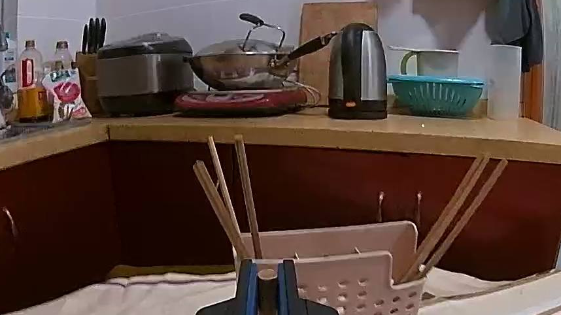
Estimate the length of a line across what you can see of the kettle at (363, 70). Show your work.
True size ~ 13.6 cm
Edges: (329, 70), (386, 70)
Apparent size = 386 - 329 = 57 px
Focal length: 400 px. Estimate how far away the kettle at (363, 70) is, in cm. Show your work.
Depth = focal length * true size / apparent size = 400 * 13.6 / 57 = 95.4 cm
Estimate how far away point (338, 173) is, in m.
0.802
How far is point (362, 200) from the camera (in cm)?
79.8
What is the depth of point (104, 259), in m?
0.985
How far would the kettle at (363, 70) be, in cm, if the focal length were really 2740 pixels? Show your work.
Depth = focal length * true size / apparent size = 2740 * 13.6 / 57 = 653.8 cm
